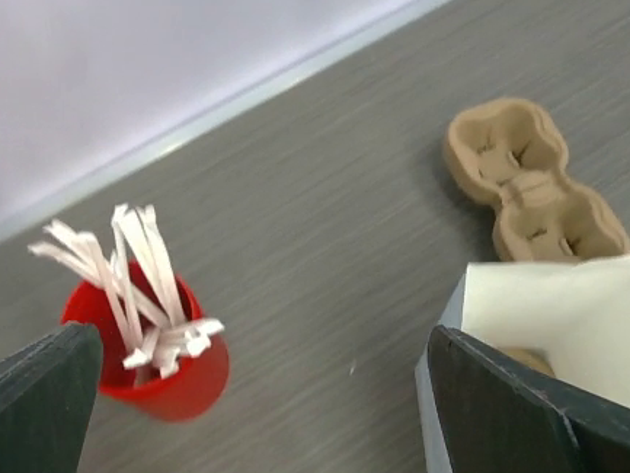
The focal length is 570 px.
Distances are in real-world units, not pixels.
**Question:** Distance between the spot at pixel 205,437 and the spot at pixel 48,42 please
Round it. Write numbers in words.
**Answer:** Forty centimetres.

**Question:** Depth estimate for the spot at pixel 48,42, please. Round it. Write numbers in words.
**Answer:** Fifty-two centimetres.

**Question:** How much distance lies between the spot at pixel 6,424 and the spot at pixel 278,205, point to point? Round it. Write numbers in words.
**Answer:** Fifty-five centimetres.

